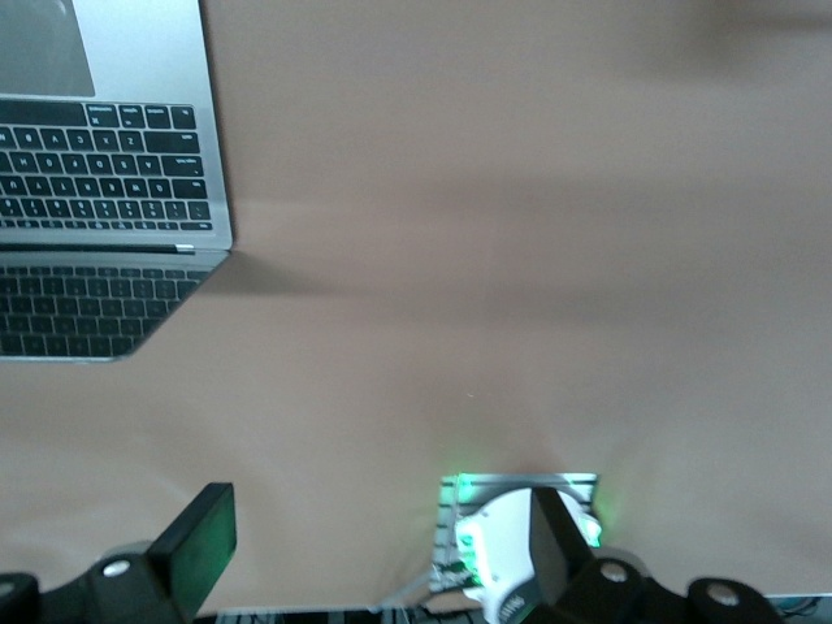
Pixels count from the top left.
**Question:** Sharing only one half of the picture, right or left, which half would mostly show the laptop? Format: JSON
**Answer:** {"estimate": "left"}

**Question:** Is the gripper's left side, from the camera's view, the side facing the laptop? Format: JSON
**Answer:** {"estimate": "yes"}

